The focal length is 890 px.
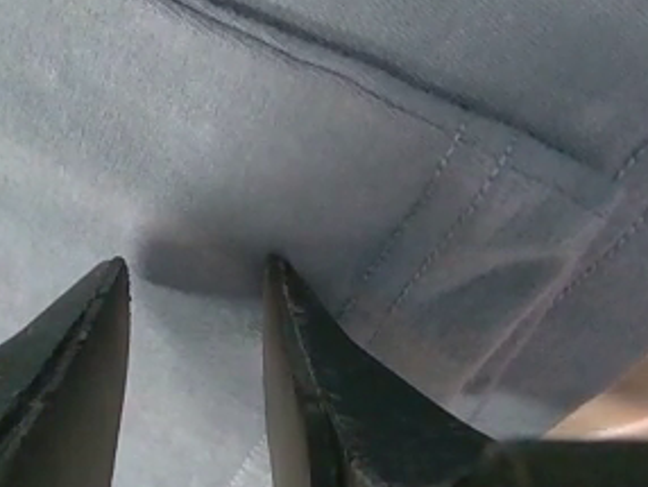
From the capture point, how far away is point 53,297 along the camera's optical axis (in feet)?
0.544

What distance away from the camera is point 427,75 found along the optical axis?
0.117m

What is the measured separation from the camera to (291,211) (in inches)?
5.32

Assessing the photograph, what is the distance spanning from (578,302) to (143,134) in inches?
2.70

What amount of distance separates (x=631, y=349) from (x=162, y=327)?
79mm

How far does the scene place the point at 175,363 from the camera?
16.9cm

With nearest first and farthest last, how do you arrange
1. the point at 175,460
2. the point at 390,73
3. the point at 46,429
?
the point at 46,429, the point at 390,73, the point at 175,460

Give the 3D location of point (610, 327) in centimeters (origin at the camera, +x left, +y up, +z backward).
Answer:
(-4.2, -1.2, -13.7)

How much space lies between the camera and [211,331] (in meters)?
0.160

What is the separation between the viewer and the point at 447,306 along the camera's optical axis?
0.450 ft

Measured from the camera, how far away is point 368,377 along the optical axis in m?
0.097

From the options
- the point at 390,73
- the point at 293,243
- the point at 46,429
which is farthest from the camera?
the point at 293,243

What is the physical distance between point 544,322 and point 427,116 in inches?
1.56

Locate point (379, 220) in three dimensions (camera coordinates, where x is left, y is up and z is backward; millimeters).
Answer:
(-8, 3, -131)

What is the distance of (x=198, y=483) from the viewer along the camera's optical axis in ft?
0.627

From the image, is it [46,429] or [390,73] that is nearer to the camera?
[46,429]

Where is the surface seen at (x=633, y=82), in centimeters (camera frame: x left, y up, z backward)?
(-3.7, 2.0, -11.1)

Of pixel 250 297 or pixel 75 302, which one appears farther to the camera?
pixel 250 297

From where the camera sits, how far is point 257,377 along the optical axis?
0.165 m

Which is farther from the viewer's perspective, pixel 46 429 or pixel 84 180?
pixel 84 180

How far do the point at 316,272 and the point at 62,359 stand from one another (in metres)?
0.052

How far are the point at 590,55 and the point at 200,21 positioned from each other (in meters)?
0.050

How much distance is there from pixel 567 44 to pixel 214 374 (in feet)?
0.298
